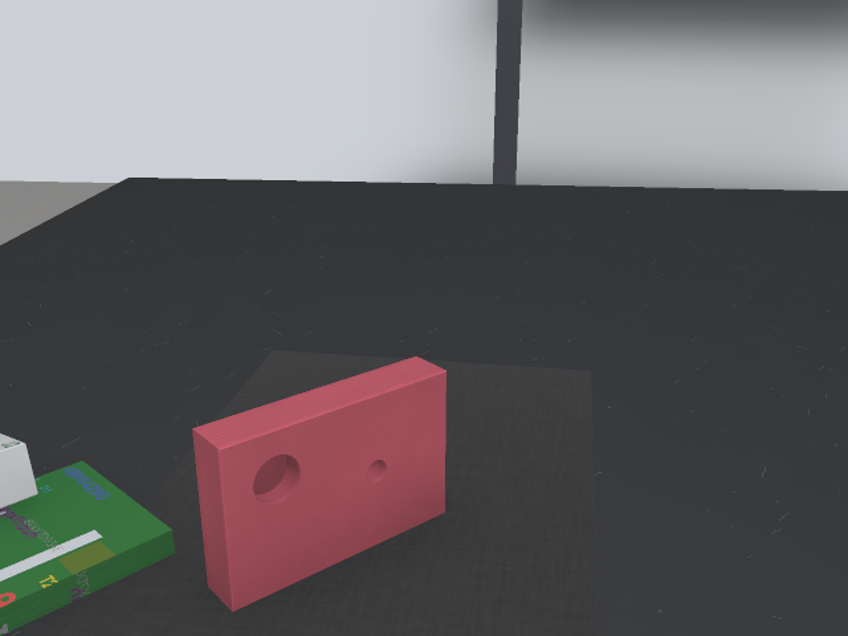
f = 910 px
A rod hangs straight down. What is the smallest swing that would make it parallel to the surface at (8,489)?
~12 deg

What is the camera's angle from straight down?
~69 deg

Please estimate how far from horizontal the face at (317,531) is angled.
~90 deg

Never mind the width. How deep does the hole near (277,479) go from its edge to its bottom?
~1.1 centimeters

